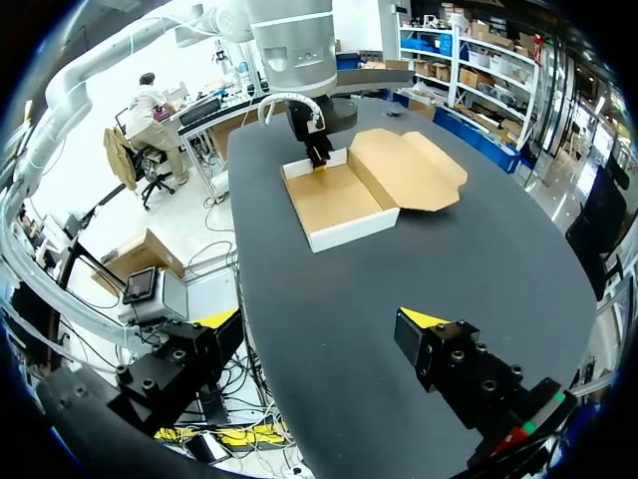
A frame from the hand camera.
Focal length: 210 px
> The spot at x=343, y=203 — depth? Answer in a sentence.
Seen from the camera, the spot at x=343, y=203 lies at a depth of 36.3 cm.
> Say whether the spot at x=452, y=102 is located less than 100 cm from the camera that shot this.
No.
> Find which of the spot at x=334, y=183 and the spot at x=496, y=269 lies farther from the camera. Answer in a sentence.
Ranking the spot at x=334, y=183 and the spot at x=496, y=269 by depth, the farther comes out as the spot at x=334, y=183.
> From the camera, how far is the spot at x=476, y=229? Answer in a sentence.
The camera sees the spot at x=476, y=229 at a depth of 30.2 cm.
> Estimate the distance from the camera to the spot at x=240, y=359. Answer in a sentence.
The estimated depth of the spot at x=240, y=359 from the camera is 78.9 cm.
